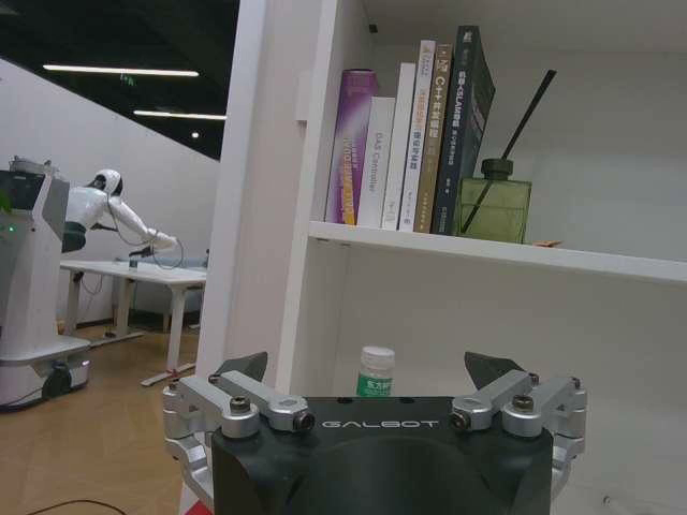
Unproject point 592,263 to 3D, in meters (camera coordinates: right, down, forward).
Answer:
(0.253, 0.002, 0.426)

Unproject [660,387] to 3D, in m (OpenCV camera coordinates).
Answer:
(0.473, 0.188, 0.623)

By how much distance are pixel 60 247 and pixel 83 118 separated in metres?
2.118

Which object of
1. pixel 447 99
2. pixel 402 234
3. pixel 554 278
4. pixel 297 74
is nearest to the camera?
pixel 402 234

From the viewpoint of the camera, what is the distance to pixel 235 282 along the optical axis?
77.3 cm

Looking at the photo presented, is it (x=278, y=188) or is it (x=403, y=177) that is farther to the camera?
(x=278, y=188)

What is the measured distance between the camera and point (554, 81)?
2.150 ft

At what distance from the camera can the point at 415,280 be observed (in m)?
0.696

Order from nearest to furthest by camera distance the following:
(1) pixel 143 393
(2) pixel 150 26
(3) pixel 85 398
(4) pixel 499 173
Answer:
(4) pixel 499 173 < (3) pixel 85 398 < (1) pixel 143 393 < (2) pixel 150 26

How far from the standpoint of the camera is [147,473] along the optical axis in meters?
1.833

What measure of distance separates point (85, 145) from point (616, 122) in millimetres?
4422

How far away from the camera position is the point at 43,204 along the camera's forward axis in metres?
2.236

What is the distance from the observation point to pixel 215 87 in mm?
6574

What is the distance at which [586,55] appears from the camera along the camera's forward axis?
645mm

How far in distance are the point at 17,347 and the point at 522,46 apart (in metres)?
2.651

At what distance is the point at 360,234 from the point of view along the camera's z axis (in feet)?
1.599

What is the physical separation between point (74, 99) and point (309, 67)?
3975 millimetres

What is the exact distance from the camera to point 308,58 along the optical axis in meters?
0.747

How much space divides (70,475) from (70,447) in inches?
9.53

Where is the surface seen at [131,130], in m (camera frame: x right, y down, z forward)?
(-2.235, -1.388, 4.434)

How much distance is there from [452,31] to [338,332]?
509 mm

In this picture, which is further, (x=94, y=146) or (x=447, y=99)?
(x=94, y=146)

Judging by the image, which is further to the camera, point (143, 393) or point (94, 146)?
point (94, 146)
